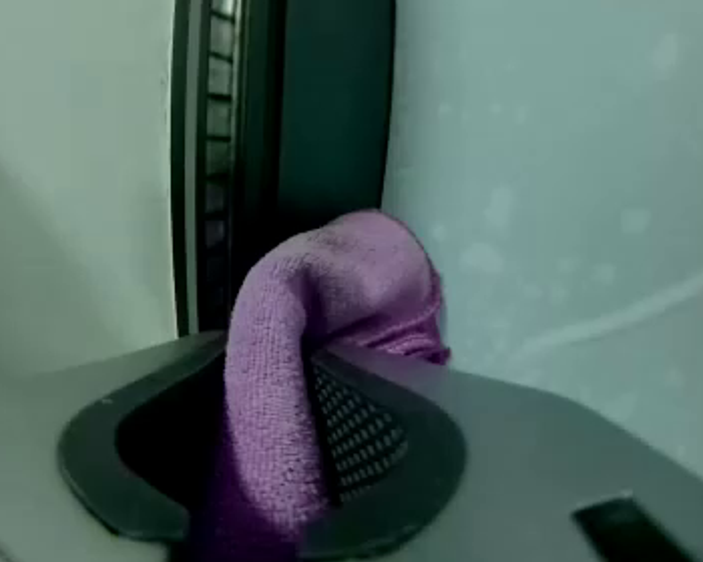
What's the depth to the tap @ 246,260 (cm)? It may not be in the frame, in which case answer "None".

None

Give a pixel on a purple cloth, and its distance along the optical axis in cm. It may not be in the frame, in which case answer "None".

316,314, 10.7 centimetres

